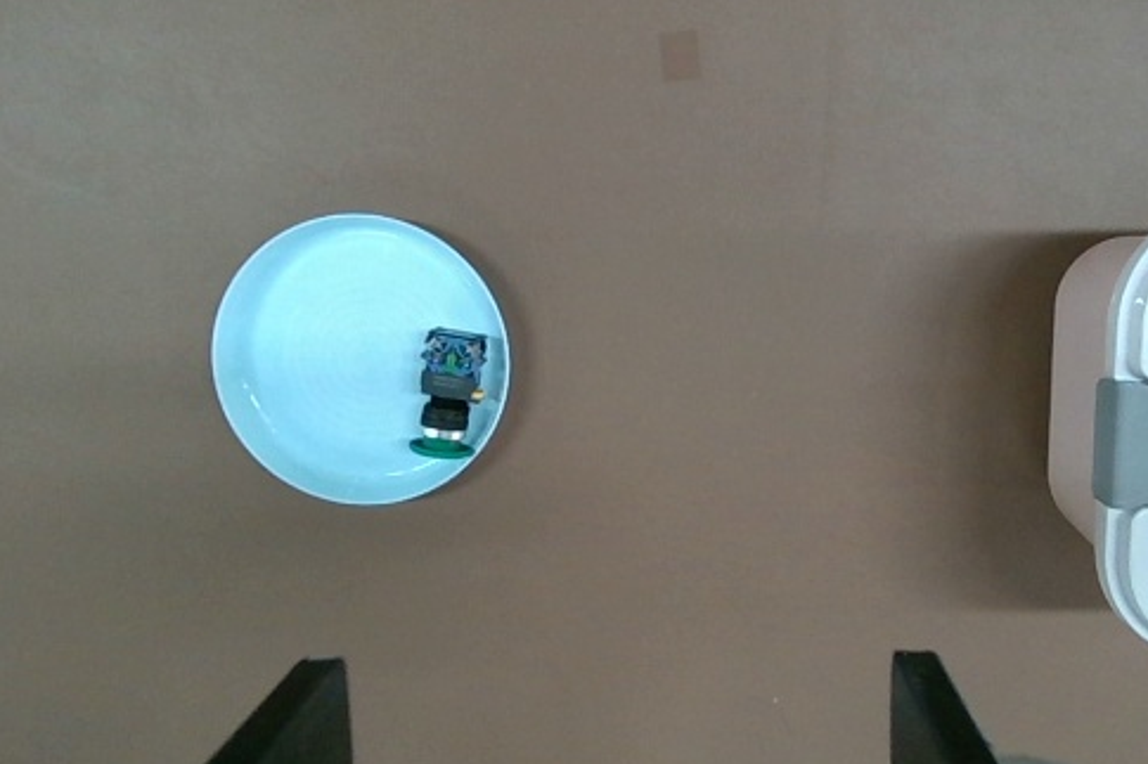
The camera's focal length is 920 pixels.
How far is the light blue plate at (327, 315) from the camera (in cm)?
58.2
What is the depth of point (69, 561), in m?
0.596
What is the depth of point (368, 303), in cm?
57.8
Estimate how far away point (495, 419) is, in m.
0.572
